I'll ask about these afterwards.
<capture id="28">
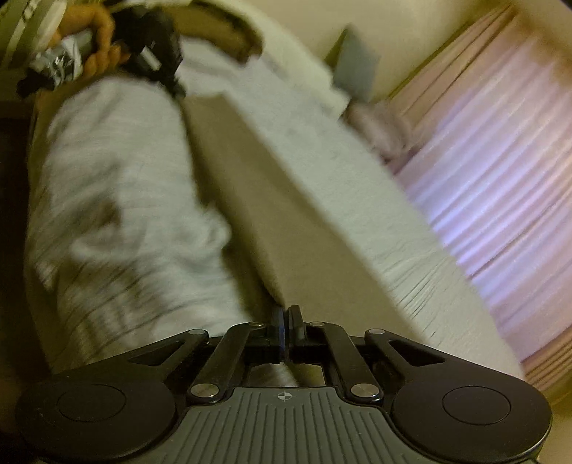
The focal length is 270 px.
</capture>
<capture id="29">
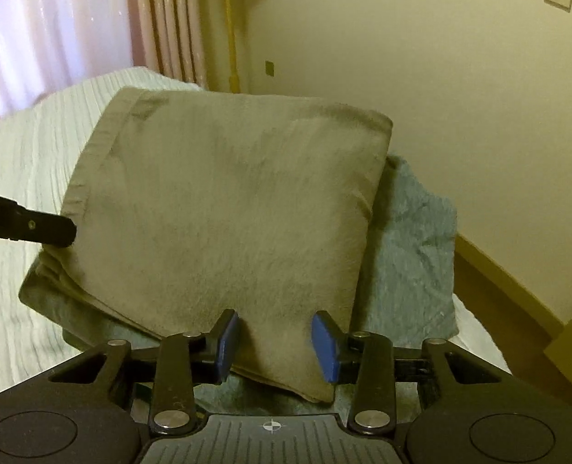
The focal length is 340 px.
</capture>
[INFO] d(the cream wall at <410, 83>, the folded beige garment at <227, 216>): 1154 mm
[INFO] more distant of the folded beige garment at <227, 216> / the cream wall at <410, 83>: the cream wall
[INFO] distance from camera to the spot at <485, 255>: 1068 mm
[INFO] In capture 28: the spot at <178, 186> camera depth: 204 mm
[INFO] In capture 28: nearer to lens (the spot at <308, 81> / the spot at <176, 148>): the spot at <176, 148>
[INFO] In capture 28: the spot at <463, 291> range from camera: 845 mm
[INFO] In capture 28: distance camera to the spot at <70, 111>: 197 mm
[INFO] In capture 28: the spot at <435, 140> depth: 1749 mm
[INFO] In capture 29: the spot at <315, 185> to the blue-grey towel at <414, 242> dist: 73 mm
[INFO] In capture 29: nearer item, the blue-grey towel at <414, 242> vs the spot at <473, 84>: the blue-grey towel at <414, 242>
